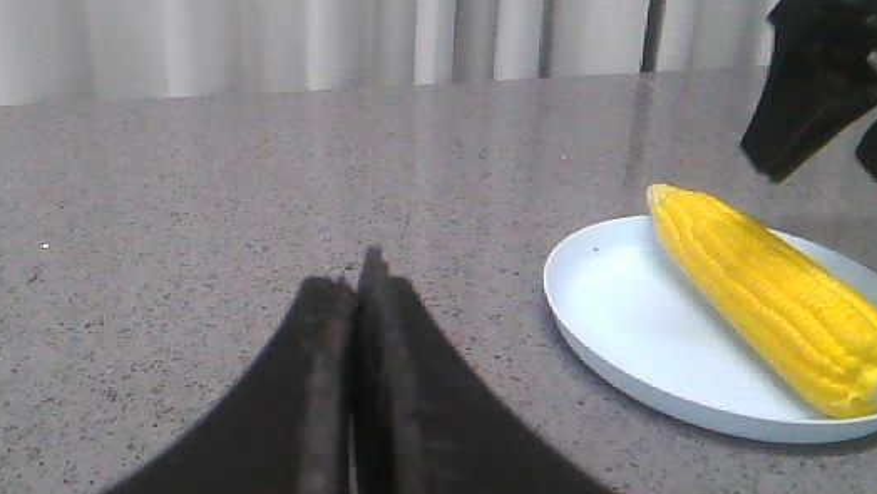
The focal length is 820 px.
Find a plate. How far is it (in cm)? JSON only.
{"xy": [638, 324], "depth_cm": 42.6}
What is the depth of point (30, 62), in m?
0.75
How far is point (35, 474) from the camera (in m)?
0.34
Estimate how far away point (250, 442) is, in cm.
7.4
